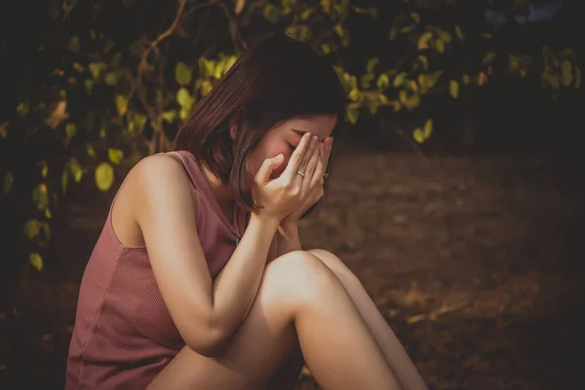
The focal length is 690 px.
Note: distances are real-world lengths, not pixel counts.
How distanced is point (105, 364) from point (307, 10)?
65.2 inches

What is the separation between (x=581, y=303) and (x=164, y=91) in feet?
8.06

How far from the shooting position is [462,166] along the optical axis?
314 inches

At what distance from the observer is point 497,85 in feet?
13.3

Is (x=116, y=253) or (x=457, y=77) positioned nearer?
(x=116, y=253)

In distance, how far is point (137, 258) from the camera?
5.44 feet

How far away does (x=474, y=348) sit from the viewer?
301cm

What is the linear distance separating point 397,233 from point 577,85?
119 inches

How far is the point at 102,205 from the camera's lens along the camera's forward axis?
234 inches

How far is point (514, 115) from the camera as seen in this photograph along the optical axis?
8.09 metres

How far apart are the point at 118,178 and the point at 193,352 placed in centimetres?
490

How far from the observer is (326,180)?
7.30ft

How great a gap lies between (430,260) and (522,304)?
1064 mm

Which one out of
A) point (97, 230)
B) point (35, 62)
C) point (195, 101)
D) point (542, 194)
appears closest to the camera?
point (35, 62)

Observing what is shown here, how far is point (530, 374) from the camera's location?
8.96 ft

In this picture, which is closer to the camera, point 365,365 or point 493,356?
point 365,365

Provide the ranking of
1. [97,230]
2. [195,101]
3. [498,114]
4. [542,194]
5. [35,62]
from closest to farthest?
1. [35,62]
2. [195,101]
3. [97,230]
4. [542,194]
5. [498,114]

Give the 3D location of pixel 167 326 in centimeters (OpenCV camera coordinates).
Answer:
(-30, 32, 167)

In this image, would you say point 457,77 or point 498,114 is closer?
point 457,77

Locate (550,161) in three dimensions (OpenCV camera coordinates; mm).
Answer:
(2996, -391, 8023)

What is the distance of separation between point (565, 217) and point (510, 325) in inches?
102

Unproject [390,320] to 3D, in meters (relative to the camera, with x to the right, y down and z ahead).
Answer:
(0.49, 0.62, 3.45)

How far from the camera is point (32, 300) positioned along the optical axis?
11.5 feet
